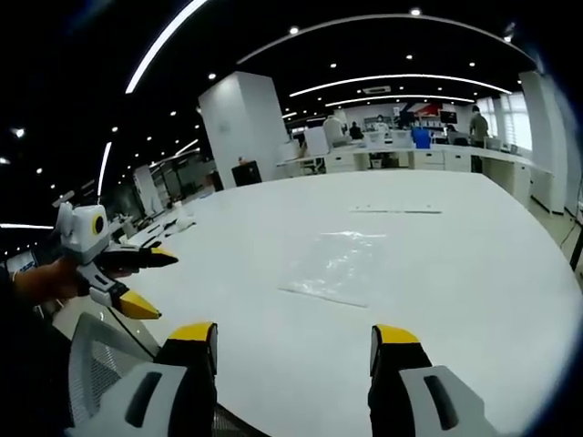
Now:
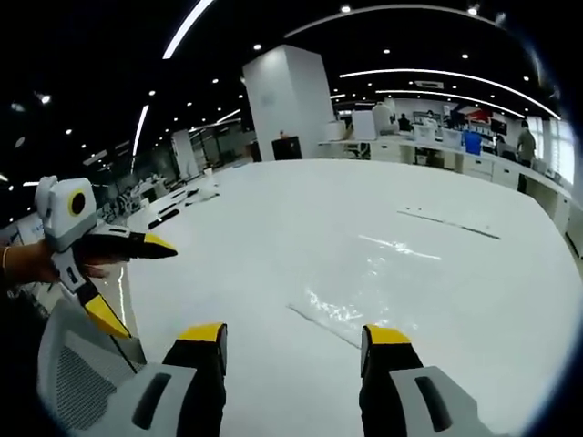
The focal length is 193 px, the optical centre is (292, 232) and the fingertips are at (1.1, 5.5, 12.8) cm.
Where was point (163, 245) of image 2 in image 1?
[168, 254]
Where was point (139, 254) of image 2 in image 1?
[148, 264]
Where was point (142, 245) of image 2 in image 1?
[150, 256]
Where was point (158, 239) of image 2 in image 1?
[163, 251]
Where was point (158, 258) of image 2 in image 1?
[164, 265]
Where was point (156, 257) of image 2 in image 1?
[162, 265]
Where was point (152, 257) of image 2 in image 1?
[159, 265]
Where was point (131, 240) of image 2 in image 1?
[141, 253]
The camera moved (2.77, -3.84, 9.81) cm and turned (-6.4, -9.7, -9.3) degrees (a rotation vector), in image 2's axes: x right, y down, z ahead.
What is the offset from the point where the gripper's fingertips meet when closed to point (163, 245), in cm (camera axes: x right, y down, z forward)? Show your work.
Match in image 1: (168, 254)
Lens distortion: too large to triangulate
Depth ≈ 20.6 cm
Right of the camera ≈ -16.5 cm
Down from the camera ≈ 1.7 cm
Offset = (right, down, depth) − fingertips = (-16.5, 1.7, 20.6) − (1.1, 5.5, 12.8) = (-17.6, -3.8, 7.8) cm
Between the fingers? no
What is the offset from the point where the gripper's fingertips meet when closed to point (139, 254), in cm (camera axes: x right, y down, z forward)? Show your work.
Match in image 1: (148, 264)
Lens distortion: too large to triangulate
Depth ≈ 18.6 cm
Right of the camera ≈ -19.4 cm
Down from the camera ≈ 2.8 cm
Offset = (right, down, depth) − fingertips = (-19.4, 2.8, 18.6) − (1.1, 5.5, 12.8) = (-20.5, -2.7, 5.8) cm
Between the fingers? no
